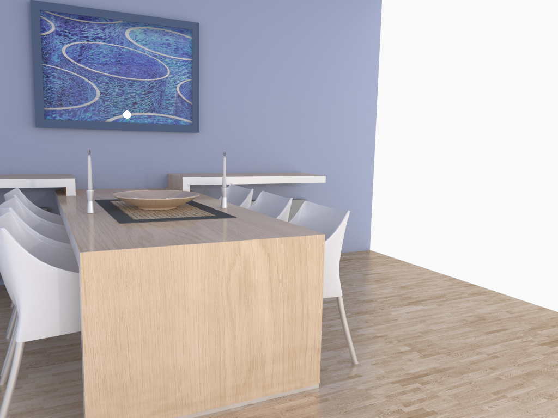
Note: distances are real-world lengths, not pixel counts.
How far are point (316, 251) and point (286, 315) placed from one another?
0.31 meters

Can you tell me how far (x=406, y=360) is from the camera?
253 centimetres

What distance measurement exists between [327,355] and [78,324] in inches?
50.9

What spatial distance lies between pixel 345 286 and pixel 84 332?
2.45m

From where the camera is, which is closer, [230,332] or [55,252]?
[230,332]

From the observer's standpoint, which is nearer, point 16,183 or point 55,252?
point 55,252

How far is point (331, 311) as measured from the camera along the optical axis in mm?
3260

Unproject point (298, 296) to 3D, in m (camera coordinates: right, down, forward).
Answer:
(0.09, 0.38, 2.11)

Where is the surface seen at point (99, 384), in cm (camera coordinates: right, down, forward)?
(-66, 64, 177)

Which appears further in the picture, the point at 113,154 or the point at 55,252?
the point at 113,154

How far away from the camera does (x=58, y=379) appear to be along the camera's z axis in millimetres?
2245

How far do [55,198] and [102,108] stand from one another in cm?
79

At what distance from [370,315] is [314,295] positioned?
117 cm

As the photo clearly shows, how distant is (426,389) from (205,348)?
1053 millimetres

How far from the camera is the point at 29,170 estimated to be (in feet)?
12.0

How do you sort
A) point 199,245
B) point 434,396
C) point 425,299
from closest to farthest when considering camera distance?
1. point 199,245
2. point 434,396
3. point 425,299

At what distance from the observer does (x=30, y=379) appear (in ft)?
7.36

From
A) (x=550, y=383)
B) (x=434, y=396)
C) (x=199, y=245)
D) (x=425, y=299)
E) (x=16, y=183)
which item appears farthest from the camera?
(x=425, y=299)

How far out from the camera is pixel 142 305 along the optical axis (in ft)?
5.92

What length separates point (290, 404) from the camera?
6.82 feet

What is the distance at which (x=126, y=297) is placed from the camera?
1775 millimetres

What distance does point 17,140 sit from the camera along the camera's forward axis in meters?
3.60

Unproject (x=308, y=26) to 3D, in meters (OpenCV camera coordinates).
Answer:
(0.27, -1.71, 4.54)
